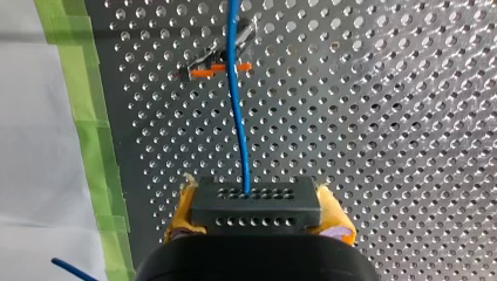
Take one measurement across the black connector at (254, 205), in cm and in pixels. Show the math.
Actual size ≈ 4.1 cm
Edge pixels: (191, 205), (319, 205)
Size in the image = 319 - 191 = 128 px
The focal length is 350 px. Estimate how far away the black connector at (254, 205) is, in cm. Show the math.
Depth = focal length * actual size / size in the image = 350 * 4.1 / 128 = 11.2 cm
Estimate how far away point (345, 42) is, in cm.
32.3
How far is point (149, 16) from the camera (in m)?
0.333
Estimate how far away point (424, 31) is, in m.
0.312
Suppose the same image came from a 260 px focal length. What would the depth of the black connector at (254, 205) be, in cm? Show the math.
Depth = focal length * actual size / size in the image = 260 * 4.1 / 128 = 8.3 cm
